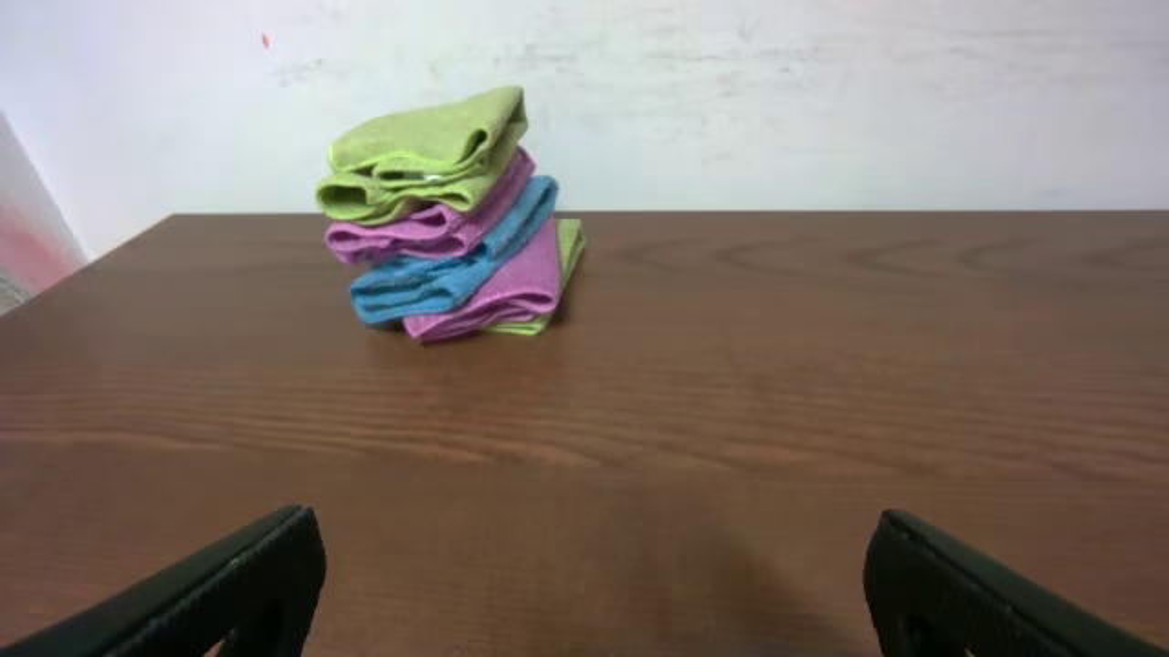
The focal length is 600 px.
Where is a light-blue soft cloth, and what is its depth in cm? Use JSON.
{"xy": [415, 285], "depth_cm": 40.8}
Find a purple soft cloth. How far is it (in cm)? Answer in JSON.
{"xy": [441, 230], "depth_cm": 38.5}
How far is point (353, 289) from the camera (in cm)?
41.7
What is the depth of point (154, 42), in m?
0.616
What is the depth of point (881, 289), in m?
0.468
